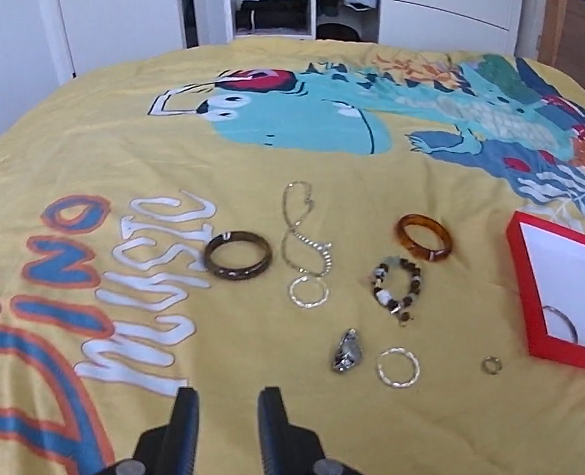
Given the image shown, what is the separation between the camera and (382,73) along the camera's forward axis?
3.216 ft

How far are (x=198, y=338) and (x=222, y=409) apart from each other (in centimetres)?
7.4

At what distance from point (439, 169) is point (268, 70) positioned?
21.22 inches

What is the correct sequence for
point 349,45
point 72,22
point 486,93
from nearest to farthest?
1. point 486,93
2. point 349,45
3. point 72,22

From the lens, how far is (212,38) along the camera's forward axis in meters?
1.692

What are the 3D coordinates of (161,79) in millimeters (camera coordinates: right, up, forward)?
(-337, 447, 929)

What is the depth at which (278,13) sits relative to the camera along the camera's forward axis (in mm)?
1574

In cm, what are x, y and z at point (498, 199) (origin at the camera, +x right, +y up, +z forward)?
(32.8, 7.2, 53.5)

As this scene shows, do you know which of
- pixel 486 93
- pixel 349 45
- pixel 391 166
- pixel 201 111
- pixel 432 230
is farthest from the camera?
pixel 349 45

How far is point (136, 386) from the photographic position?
0.895 feet

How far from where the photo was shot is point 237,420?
262 millimetres

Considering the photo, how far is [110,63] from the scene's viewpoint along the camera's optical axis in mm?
1931

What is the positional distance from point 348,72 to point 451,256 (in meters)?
0.692

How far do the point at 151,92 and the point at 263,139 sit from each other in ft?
1.361

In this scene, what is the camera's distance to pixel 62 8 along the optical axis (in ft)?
5.559

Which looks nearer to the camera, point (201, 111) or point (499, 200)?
point (499, 200)

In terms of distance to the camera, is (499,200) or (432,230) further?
(499,200)

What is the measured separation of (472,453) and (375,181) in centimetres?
38.2

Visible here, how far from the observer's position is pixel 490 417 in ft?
0.921

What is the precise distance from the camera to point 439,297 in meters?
0.386

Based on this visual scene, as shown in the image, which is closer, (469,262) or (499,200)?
(469,262)

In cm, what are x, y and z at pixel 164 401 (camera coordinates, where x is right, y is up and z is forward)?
(-10.0, -13.0, 26.7)

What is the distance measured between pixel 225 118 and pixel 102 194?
29.8cm
